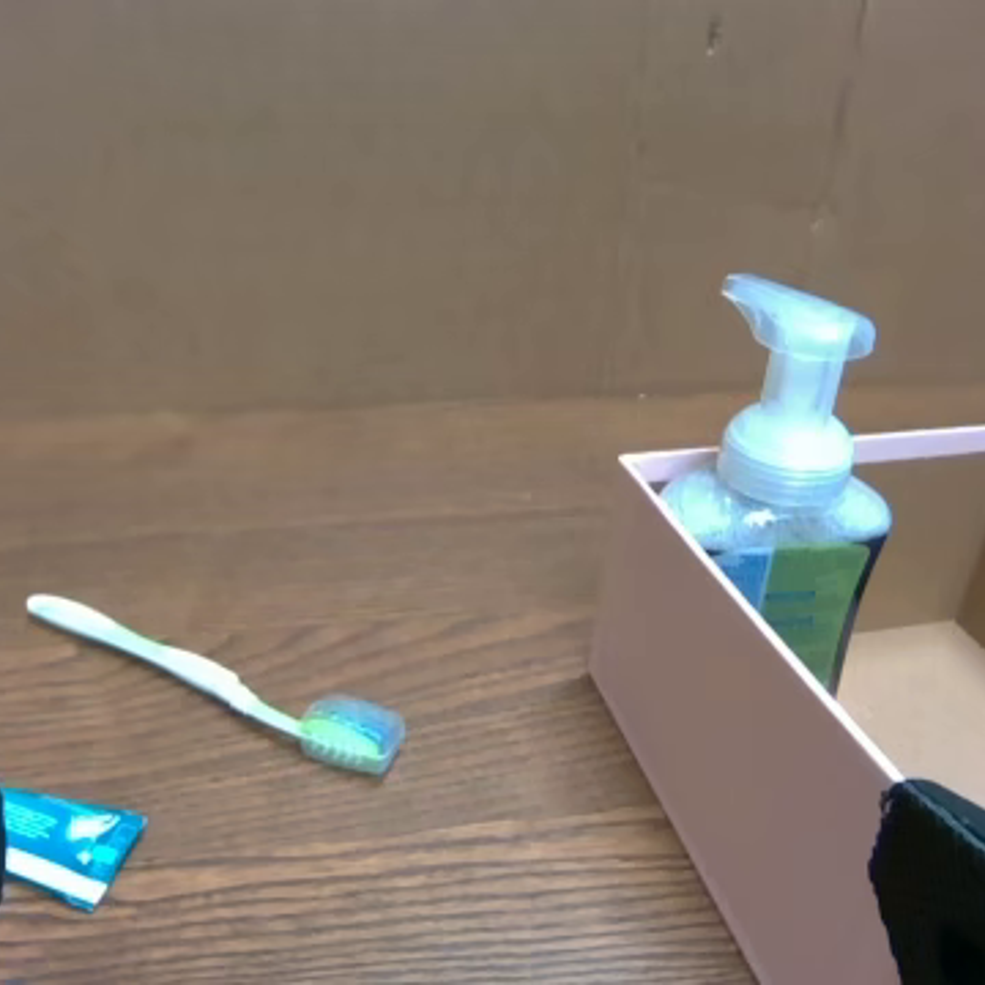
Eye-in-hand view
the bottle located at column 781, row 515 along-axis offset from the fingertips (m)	0.193
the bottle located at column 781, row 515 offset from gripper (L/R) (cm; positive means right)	+11.2
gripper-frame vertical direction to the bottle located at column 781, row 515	down
